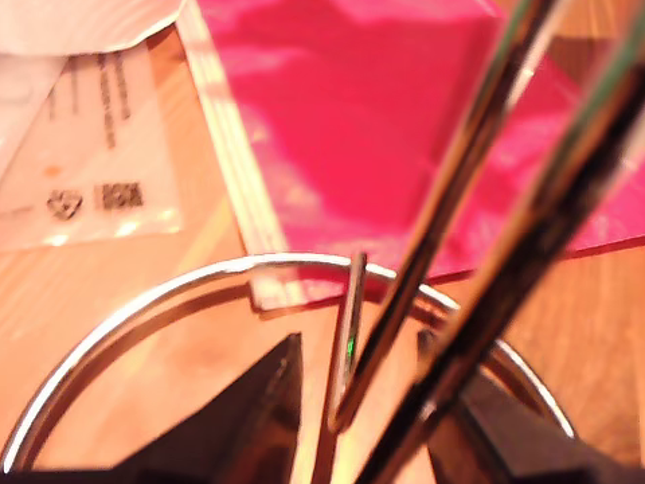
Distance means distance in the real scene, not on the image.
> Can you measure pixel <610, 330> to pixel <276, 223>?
roughly 0.109 m
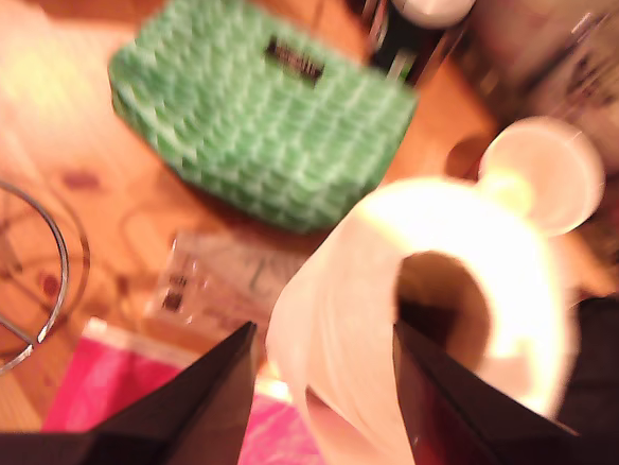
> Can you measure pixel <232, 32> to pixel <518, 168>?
roughly 0.257 m
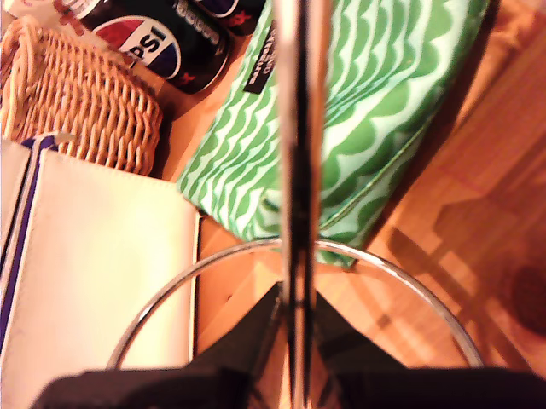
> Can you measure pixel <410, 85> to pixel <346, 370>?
roughly 0.120 m
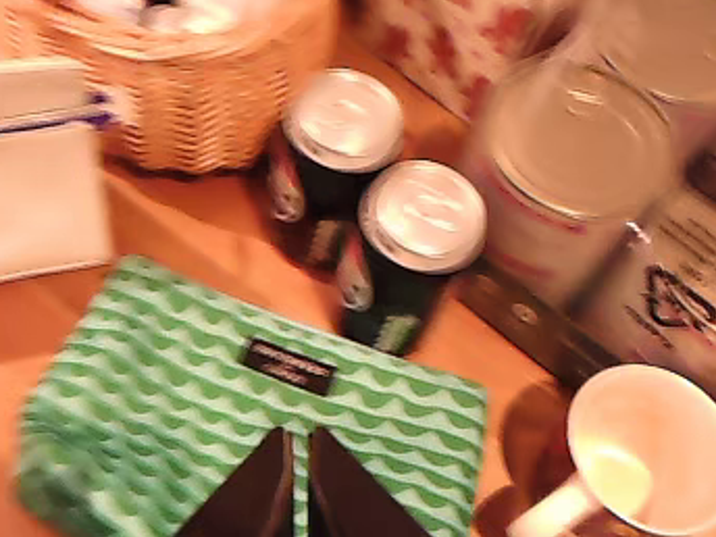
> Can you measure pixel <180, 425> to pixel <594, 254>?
roughly 0.230 m
